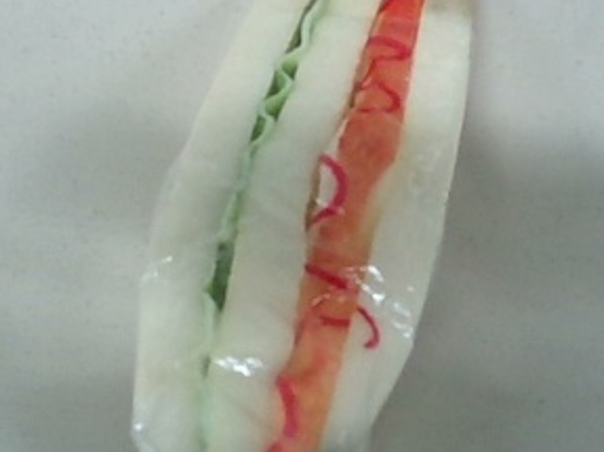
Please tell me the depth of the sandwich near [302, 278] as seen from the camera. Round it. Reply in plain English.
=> From the look of it, the sandwich near [302, 278] is 13 centimetres from the camera.
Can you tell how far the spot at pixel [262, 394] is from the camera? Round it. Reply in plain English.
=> The picture puts the spot at pixel [262, 394] at a depth of 12 centimetres.
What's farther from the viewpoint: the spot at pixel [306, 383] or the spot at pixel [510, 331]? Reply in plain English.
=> For the spot at pixel [306, 383] versus the spot at pixel [510, 331], the deeper object is the spot at pixel [510, 331].
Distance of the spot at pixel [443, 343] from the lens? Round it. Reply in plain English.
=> From the lens, the spot at pixel [443, 343] is about 21 centimetres away.
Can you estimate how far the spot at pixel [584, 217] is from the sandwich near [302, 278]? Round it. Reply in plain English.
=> Going straight from the sandwich near [302, 278] to the spot at pixel [584, 217] covers 10 centimetres.
